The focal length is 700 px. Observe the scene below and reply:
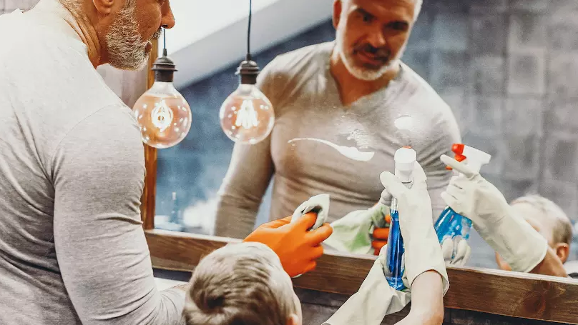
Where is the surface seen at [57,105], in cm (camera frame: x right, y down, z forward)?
(-36, -9, 109)

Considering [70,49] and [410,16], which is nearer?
[70,49]

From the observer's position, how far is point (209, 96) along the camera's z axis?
2.12 m

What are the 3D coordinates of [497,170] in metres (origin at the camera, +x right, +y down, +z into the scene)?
(0.54, 0.02, 1.77)

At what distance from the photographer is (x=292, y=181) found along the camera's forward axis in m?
2.02

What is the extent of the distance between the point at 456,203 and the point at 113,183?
935 mm

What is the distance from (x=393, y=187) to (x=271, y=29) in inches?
28.7

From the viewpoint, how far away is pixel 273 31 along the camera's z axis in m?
2.01

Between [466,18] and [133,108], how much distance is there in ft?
3.31

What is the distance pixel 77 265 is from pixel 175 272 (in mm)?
1088

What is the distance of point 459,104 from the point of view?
181 centimetres

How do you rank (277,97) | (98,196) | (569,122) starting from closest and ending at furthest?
(98,196) → (569,122) → (277,97)

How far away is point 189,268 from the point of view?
2.13 m

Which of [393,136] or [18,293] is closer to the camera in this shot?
[18,293]

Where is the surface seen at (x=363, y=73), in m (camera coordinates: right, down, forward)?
(0.21, -0.25, 1.94)

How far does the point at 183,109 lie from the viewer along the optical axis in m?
2.01

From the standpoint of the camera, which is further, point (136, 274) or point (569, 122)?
point (569, 122)

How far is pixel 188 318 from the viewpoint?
118 centimetres

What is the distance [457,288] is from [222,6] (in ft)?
3.47

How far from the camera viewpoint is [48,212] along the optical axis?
1.14 meters

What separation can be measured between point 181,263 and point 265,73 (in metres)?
0.63

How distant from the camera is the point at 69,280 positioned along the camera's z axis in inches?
44.6

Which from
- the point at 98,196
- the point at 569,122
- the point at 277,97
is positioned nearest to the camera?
the point at 98,196
